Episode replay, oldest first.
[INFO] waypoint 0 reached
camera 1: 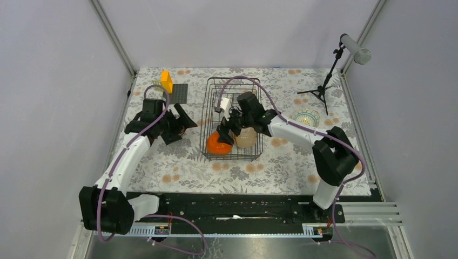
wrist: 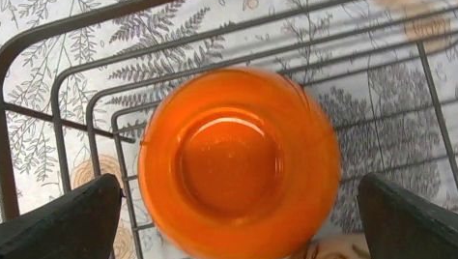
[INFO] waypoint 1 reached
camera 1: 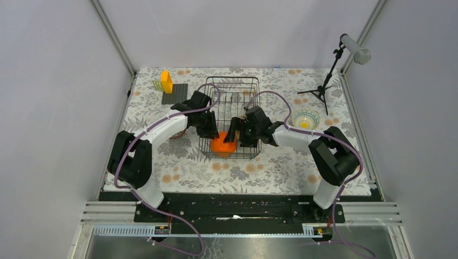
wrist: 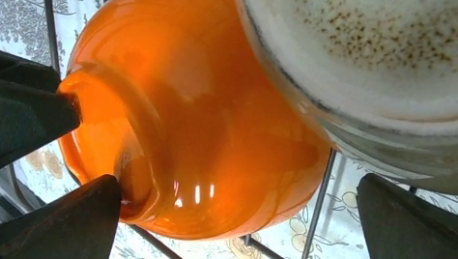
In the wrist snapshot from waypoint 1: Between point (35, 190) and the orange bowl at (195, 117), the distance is 360 millimeters.
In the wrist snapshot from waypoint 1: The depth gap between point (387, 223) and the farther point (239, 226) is 26 millimeters.
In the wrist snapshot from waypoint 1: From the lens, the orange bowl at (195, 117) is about 126 millimeters away.
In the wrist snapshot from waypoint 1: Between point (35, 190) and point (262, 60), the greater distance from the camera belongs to point (35, 190).
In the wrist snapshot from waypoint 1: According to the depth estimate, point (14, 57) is 155 millimeters from the camera.
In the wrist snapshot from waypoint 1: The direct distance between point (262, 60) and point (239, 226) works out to 60 millimeters.
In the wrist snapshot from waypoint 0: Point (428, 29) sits 270 millimeters from the camera.
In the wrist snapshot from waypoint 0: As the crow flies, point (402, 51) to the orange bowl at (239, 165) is 149 millimeters.
